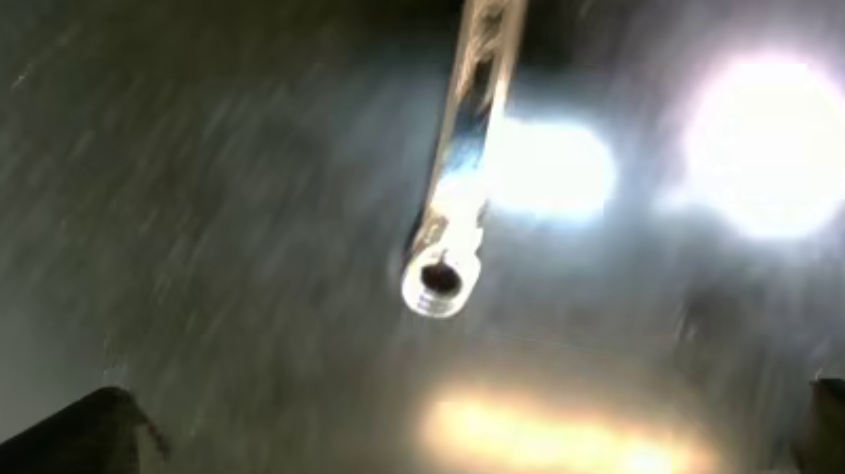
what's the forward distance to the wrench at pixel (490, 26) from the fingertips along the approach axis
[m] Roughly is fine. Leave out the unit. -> 0.09
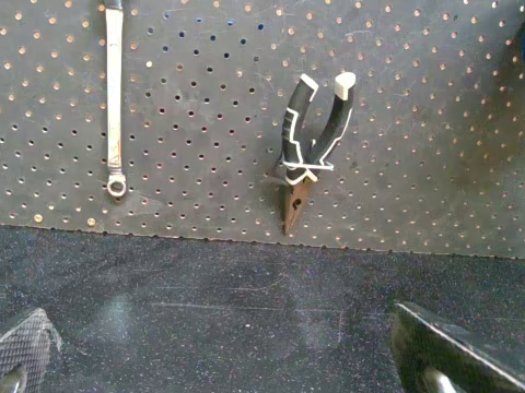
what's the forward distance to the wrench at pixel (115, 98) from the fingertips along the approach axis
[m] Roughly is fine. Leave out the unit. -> 0.23
